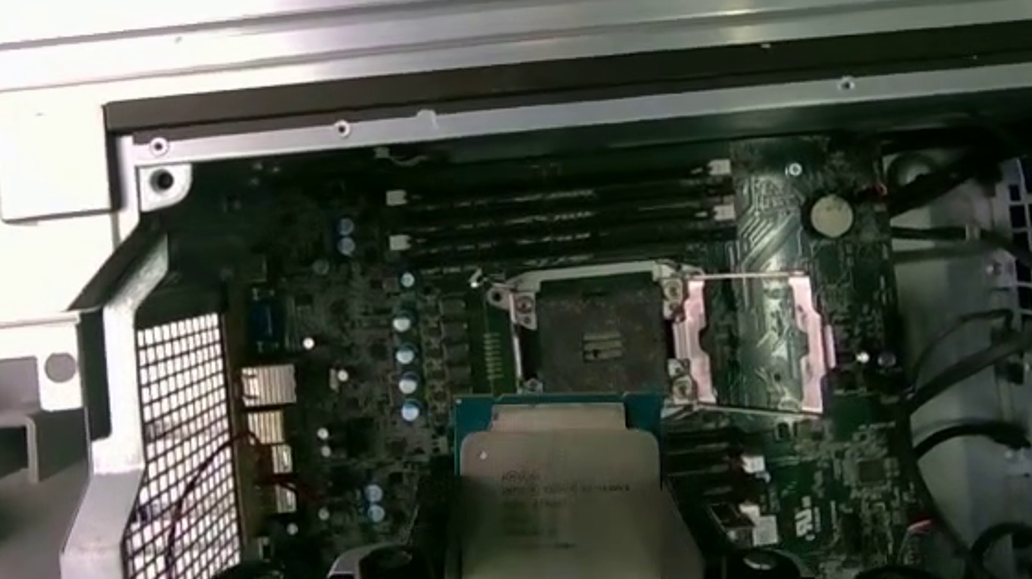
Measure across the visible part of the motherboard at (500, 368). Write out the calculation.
True size: about 30.1 cm
Edge pixels: (239, 374), (896, 360)
Size in the image = sqrt((896 - 239)^2 + (374 - 360)^2) = 657 px
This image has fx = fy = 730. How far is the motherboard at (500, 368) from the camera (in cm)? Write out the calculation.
Depth = focal length * true size / size in the image = 730 * 30.1 / 657 = 33.4 cm
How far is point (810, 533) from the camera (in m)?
0.34
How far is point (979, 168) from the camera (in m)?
0.36
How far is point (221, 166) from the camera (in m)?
0.20
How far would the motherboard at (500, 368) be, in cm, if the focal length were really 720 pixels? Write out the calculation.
Depth = focal length * true size / size in the image = 720 * 30.1 / 657 = 33.0 cm
